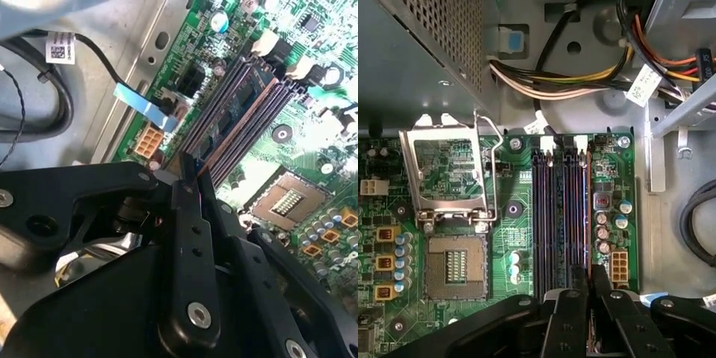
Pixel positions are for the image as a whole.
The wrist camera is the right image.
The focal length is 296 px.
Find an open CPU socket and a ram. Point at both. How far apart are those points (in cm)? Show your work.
Open CPU socket: at (456, 265), depth ≈ 19.1 cm
Ram: at (588, 216), depth ≈ 18.3 cm
Gap across the image ≈ 9.1 cm
Depth gap = 19.1 − 18.3 = 0.8 cm
Total distance = √(gap across the image² + depth gap²) = √(9.1² + 0.8²) = 9.1 cm
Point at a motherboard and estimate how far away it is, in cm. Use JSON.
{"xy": [418, 298], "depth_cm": 19.0}
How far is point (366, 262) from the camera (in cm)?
19.1
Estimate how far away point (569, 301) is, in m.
0.11
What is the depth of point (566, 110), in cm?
20.7
